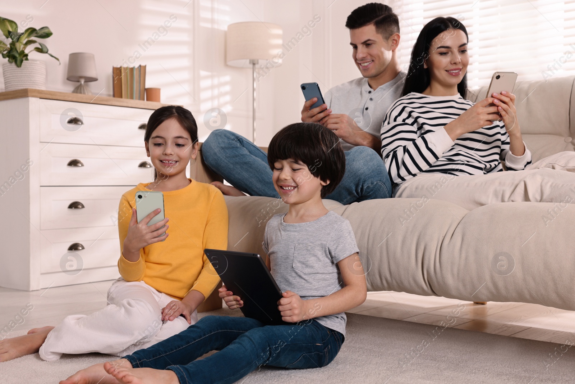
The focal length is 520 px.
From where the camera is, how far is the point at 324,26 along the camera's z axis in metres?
3.62

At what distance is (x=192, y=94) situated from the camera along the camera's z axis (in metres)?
3.32

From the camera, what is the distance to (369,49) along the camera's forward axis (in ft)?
5.71

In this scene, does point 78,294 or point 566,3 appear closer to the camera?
point 78,294

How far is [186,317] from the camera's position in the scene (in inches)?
45.5

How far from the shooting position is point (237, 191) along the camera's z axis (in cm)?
160

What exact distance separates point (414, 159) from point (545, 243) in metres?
0.51

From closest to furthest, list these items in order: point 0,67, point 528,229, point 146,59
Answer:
point 528,229, point 0,67, point 146,59

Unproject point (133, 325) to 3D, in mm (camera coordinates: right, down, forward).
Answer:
(-317, 273, 1063)

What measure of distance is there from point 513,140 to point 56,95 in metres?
1.80

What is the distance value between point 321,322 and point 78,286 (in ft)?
5.12

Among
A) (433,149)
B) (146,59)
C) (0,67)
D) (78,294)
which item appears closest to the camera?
(433,149)

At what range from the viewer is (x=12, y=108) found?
220cm

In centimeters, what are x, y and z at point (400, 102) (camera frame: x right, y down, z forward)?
(34, -27, 156)

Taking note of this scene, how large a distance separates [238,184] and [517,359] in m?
0.88

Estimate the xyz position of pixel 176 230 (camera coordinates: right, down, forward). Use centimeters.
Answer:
(-27, 9, 124)

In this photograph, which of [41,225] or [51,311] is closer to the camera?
[51,311]

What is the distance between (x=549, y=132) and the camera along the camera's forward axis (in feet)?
5.68

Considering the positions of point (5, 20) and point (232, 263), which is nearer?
point (232, 263)

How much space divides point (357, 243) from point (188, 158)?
0.48 metres

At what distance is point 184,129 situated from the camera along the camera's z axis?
4.23 feet

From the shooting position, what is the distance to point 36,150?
216 centimetres

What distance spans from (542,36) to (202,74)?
2.03 meters
